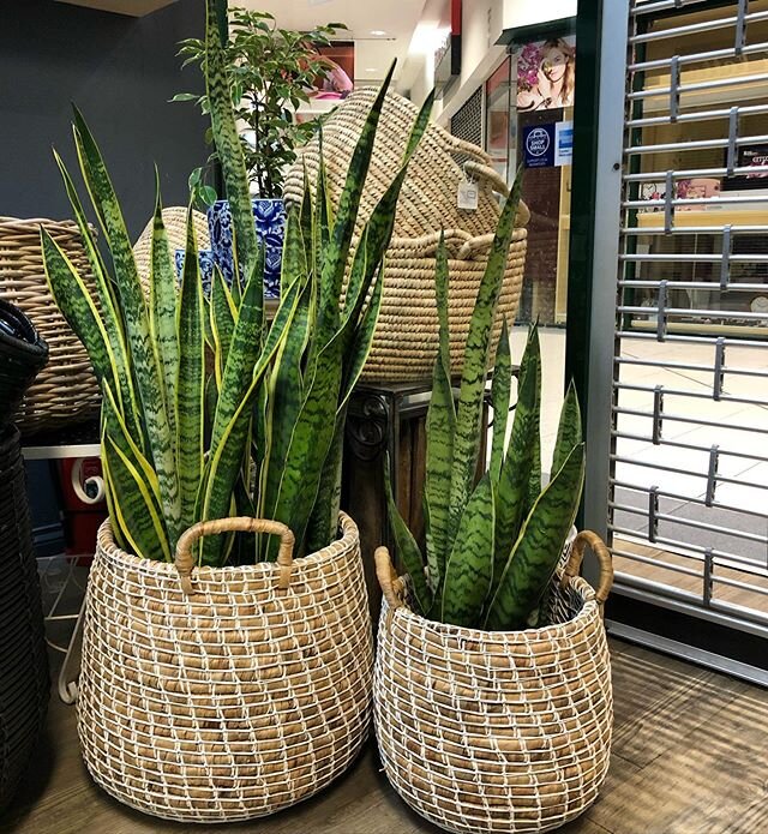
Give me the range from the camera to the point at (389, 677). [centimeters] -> Looks like 172.6 cm.
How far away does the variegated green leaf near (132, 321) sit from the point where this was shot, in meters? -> The variegated green leaf near (132, 321) sits about 1.690 m away.
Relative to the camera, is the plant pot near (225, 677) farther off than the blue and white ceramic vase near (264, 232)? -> No.
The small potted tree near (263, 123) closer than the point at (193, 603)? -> No.
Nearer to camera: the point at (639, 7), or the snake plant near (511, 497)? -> The nearer one is the snake plant near (511, 497).
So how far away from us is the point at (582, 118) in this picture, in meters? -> The depth is 2.225 m.
